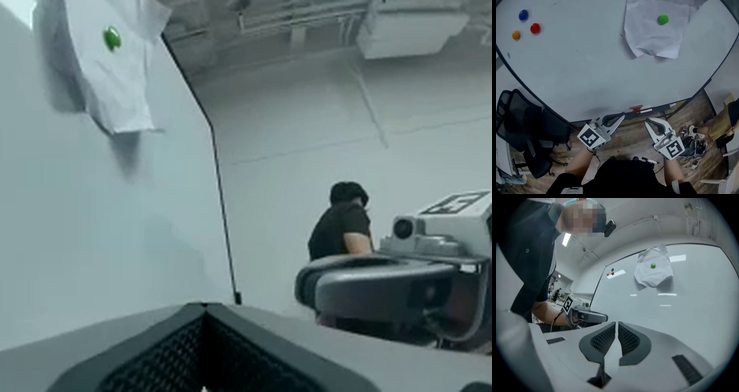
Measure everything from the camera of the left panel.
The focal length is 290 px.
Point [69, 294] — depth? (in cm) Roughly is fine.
19

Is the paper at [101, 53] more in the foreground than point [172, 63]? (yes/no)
Yes

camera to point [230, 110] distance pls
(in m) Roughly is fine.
2.65

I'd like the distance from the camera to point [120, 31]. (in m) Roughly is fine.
0.34

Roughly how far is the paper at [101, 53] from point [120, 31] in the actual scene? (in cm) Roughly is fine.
9

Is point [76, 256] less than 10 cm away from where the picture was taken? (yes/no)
No

